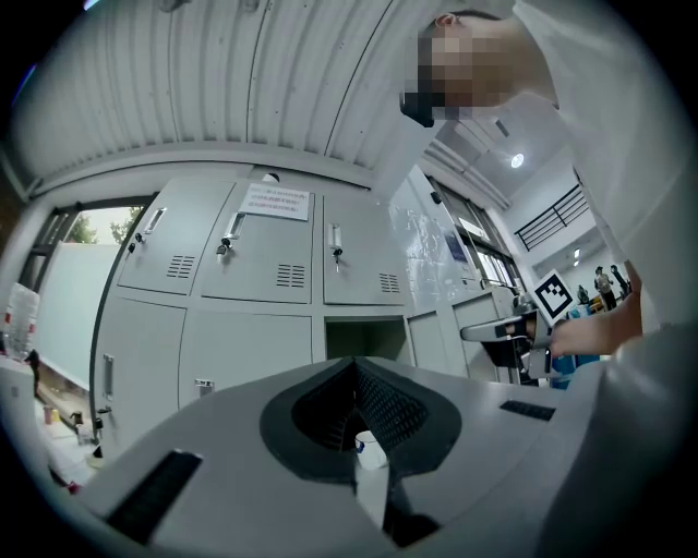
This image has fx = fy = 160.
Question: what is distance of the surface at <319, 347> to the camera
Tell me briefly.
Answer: About 0.352 m from the camera.

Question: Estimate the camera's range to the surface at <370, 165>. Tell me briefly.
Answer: Somewhere near 1.474 m.

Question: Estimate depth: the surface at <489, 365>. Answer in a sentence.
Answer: The surface at <489, 365> sits about 0.281 m away.

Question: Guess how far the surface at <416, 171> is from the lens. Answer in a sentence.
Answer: It's 2.391 m away.

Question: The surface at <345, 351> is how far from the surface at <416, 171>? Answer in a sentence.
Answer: It comes to 2.938 m.

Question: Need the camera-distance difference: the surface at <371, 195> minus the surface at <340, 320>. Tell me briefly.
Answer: 1.097 m farther.

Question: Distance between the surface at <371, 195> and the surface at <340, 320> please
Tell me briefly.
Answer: Approximately 1.456 m.

